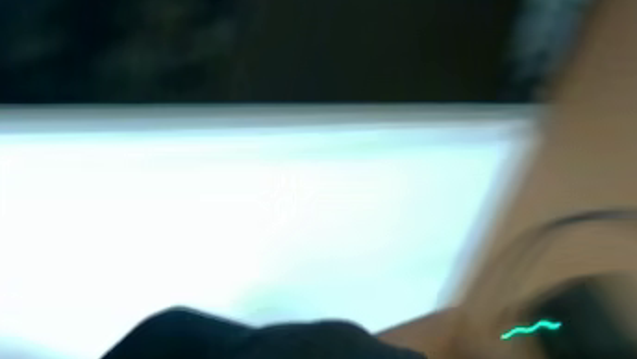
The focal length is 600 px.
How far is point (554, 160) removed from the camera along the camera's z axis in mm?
869

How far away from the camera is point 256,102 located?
0.658 metres

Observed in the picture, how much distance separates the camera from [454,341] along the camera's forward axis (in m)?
1.024

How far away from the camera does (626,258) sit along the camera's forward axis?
78.8cm

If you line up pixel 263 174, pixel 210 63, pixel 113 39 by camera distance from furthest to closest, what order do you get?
pixel 263 174 > pixel 210 63 > pixel 113 39

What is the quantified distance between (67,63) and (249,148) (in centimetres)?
18.1

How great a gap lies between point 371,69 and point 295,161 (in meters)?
0.154

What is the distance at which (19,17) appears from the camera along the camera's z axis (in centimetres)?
49.2

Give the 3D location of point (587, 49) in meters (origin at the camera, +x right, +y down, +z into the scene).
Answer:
(0.381, -0.185, 0.820)

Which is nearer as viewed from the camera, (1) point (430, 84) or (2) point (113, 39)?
(2) point (113, 39)

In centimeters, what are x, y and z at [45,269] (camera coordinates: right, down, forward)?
(-24.0, 8.0, 55.7)

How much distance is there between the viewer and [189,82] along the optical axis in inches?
23.64

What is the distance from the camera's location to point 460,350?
1.003 metres

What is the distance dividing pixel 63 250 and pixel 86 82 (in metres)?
0.150

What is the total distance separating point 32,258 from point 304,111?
315 millimetres

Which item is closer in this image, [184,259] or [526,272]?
[184,259]

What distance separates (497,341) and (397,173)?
1.239 feet

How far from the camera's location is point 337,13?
657mm

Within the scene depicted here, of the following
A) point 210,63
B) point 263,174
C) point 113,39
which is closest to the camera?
point 113,39

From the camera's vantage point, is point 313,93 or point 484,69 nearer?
point 313,93

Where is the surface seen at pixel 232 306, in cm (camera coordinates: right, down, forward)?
(-10.2, 15.3, 73.4)

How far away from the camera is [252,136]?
62.7cm

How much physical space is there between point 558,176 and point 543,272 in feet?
0.494
